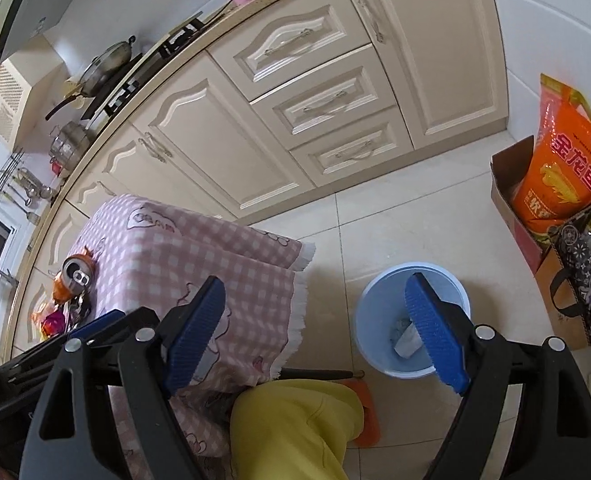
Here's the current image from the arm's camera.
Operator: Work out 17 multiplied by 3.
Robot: 51
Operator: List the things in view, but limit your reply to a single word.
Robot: Cabinets
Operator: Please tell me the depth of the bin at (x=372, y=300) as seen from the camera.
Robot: 604 millimeters
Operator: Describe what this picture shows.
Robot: A tilted view of a kitchen with cream cabinets, a table under a checked cloth, a round container on the tiled floor, and two black grippers with blue pads in the foreground.
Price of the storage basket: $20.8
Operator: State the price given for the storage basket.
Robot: $20.8
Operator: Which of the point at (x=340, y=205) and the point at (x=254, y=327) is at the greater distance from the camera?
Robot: the point at (x=340, y=205)
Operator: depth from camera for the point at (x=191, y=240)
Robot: 336 millimeters
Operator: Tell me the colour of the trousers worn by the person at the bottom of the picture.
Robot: Yellow
